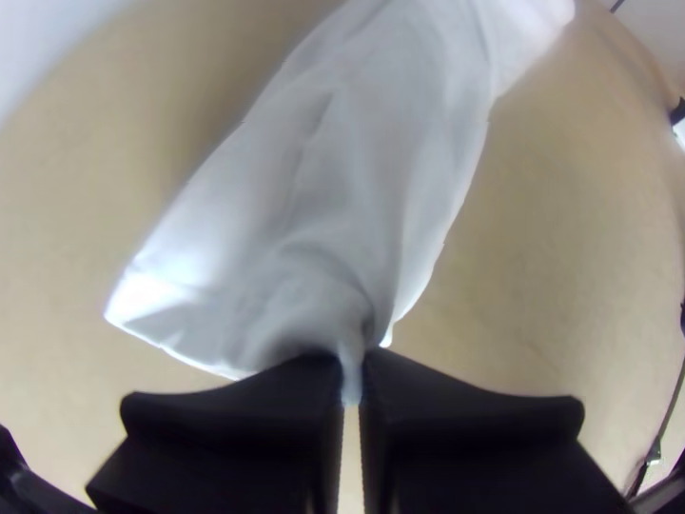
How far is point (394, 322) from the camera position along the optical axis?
0.185 metres

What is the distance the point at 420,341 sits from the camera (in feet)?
0.611

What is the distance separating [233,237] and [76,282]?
0.412ft

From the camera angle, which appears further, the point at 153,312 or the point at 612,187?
the point at 612,187

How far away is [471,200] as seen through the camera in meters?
0.211

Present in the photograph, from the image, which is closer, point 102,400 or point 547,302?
point 102,400

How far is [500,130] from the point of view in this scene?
0.755 ft

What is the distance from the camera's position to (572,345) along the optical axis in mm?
193

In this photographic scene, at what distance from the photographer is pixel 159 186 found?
0.641ft

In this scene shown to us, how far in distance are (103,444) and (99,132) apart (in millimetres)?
237

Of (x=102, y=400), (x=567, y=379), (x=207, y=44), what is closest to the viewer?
(x=102, y=400)

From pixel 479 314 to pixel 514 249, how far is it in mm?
54

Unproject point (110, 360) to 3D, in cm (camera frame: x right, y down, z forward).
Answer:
(-15.0, 6.6, 16.6)

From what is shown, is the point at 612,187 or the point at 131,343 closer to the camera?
the point at 131,343

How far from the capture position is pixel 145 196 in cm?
19.3

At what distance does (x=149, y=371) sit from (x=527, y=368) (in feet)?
0.801

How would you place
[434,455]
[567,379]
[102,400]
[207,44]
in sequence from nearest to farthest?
[434,455] < [102,400] < [567,379] < [207,44]

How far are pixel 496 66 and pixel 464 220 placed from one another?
17.3 centimetres

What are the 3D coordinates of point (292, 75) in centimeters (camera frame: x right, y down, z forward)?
(-3.9, -13.9, 22.3)

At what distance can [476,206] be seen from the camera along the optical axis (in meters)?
0.211

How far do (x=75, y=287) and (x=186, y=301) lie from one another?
94mm

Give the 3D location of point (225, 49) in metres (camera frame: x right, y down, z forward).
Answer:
(-0.101, -0.177, 0.228)

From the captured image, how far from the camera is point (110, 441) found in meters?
0.152
